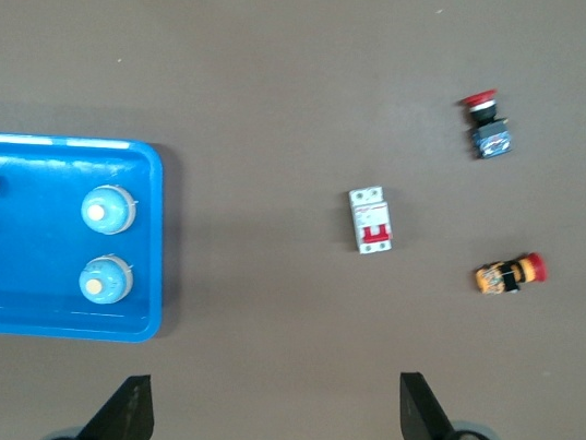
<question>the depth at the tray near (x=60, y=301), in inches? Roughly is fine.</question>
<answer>Roughly 23 inches from the viewpoint.</answer>
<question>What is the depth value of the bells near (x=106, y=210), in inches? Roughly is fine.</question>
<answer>It's about 21 inches away.</answer>
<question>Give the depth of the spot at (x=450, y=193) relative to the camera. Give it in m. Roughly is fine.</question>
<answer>0.54 meters or so.</answer>
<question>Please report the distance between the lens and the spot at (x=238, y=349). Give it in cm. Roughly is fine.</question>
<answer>About 58 centimeters from the camera.</answer>
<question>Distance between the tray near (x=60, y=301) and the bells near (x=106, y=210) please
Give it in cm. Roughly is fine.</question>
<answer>Approximately 17 centimeters.</answer>
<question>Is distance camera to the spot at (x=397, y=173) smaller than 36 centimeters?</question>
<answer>Nope.</answer>
